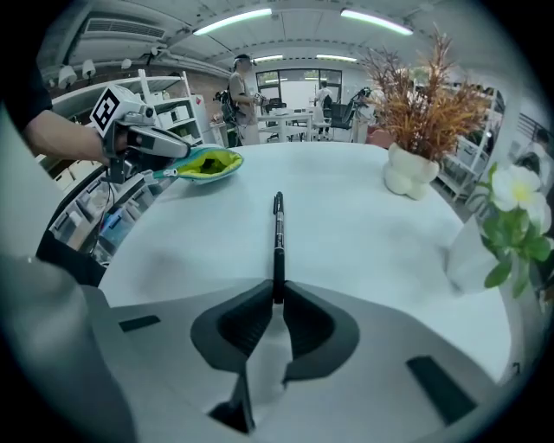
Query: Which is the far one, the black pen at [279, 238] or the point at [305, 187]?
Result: the point at [305, 187]
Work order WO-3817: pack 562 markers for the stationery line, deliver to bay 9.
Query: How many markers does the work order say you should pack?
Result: The work order says to pack 562 markers.
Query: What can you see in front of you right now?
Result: I see a white table with a black pen at my gripper, a yellow-green pouch near another gripper on the left, plants on the right, and people working in a room behind.
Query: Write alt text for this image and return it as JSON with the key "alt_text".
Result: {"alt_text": "Fisheye view of a black pen held in a gripper over a white table, with a green pouch, plants and people in a workshop behind."}
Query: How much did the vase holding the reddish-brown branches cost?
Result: Can't tell from the photo.
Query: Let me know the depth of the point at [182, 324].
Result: 9.8 cm
